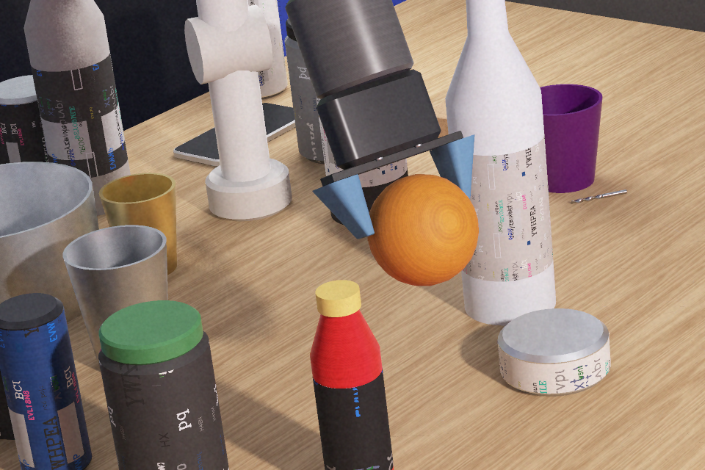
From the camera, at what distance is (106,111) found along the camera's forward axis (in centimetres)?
182.1

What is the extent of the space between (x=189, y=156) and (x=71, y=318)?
34.7cm

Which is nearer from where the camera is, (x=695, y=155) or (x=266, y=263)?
(x=266, y=263)

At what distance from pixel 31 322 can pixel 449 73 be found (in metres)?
0.86

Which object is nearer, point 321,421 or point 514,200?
point 321,421

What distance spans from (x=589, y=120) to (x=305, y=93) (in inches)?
11.58

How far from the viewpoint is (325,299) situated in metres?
1.28

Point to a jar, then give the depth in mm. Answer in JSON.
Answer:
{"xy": [161, 388], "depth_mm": 1295}

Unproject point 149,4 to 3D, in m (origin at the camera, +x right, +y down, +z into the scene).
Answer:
(-0.262, -0.299, 2.469)

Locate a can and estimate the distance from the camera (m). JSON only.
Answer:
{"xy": [554, 352], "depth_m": 1.431}

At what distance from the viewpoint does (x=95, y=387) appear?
1.53m

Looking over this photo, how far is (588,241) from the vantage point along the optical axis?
1681 millimetres

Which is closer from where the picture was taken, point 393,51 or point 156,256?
point 393,51

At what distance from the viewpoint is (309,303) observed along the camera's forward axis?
1628mm

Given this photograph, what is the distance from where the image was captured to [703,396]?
1417 millimetres

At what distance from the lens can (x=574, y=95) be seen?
1.80m

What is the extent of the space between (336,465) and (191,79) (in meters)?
1.30

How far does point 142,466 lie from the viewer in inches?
52.10

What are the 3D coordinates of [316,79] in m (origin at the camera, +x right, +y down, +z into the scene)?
(-0.025, -0.107, 1.317)
